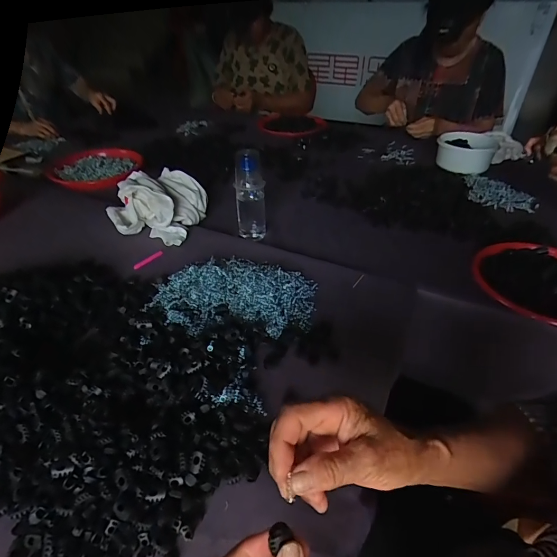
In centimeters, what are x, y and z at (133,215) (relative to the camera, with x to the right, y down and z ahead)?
(-30.8, -13.4, 77.0)

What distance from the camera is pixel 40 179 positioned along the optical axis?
1.005 m

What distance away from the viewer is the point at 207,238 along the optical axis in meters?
0.769

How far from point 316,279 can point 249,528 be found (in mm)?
395

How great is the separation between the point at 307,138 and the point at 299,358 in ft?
3.067

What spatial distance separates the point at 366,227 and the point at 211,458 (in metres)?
0.631

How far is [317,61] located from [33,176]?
4.946 ft

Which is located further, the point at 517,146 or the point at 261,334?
the point at 517,146

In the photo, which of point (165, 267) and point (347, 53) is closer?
point (165, 267)

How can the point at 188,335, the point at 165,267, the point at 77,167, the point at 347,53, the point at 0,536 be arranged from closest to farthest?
the point at 0,536
the point at 188,335
the point at 165,267
the point at 77,167
the point at 347,53

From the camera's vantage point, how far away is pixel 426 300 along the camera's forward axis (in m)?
0.641

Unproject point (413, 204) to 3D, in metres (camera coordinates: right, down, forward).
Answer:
(0.335, -0.184, 0.901)

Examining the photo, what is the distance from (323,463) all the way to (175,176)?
74.8cm

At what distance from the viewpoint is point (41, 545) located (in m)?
0.331

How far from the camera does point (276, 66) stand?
1.556 meters

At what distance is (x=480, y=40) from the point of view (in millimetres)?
1203

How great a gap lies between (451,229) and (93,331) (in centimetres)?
74.0

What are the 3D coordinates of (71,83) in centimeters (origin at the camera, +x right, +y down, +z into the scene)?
(-86.4, -81.3, 151.2)

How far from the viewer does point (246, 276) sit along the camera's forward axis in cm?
63.2

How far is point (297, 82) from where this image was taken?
1.614 m

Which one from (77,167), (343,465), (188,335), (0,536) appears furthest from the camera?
(77,167)

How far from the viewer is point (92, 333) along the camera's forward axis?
0.541 meters

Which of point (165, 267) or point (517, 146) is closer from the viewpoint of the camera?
point (165, 267)
